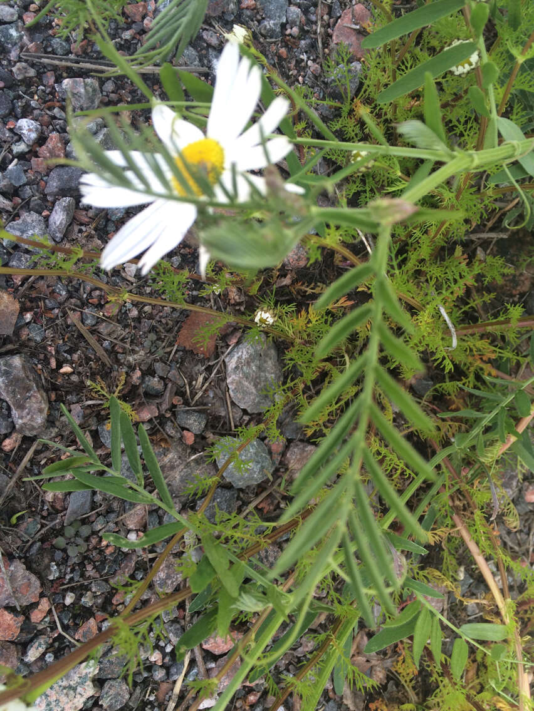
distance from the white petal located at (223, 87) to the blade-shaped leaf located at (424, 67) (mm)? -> 49 millimetres
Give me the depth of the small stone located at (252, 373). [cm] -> 22.0 centimetres
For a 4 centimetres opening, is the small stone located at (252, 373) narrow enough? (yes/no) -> yes
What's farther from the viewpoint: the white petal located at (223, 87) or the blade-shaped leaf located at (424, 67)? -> the blade-shaped leaf
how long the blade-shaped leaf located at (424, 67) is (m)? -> 0.023 metres
